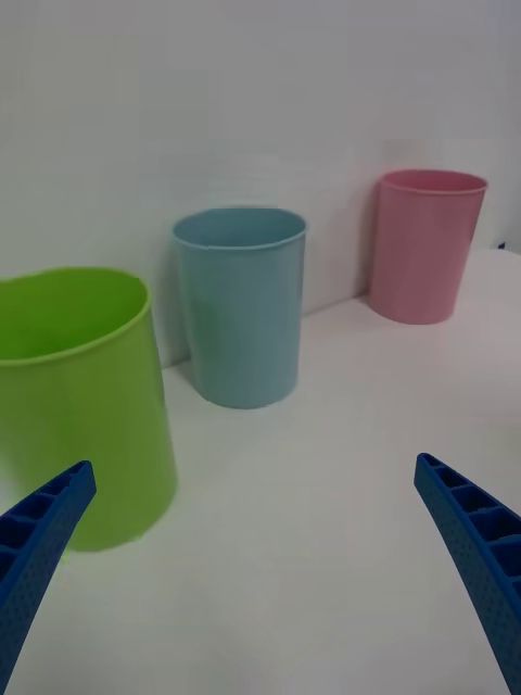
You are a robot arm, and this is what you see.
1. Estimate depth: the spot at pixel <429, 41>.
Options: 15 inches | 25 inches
25 inches
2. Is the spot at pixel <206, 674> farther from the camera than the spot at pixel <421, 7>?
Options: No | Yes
No
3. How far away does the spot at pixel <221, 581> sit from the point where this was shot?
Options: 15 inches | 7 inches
15 inches
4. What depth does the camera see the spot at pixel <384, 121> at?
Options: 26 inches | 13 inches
26 inches
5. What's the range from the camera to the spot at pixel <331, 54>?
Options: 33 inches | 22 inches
22 inches
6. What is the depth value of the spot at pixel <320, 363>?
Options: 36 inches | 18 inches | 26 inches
26 inches
